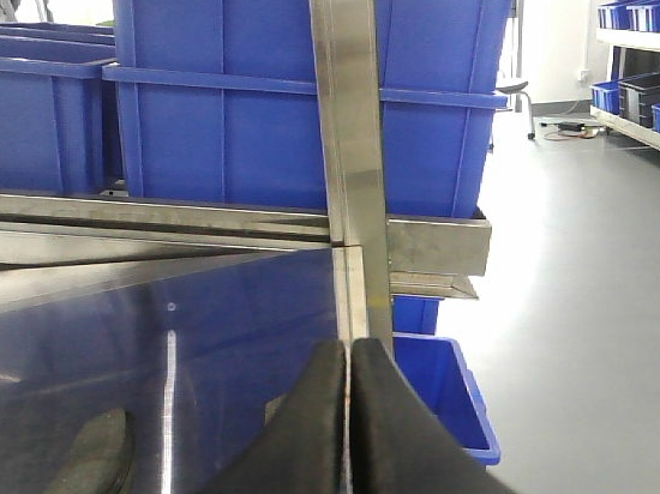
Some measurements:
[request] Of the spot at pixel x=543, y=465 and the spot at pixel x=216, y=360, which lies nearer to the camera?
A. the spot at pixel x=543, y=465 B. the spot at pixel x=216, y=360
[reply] B.
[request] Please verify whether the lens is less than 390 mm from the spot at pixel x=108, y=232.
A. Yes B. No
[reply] B.
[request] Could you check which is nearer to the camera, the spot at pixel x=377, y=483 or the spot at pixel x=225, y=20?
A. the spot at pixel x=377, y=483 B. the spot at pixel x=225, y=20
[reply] A.
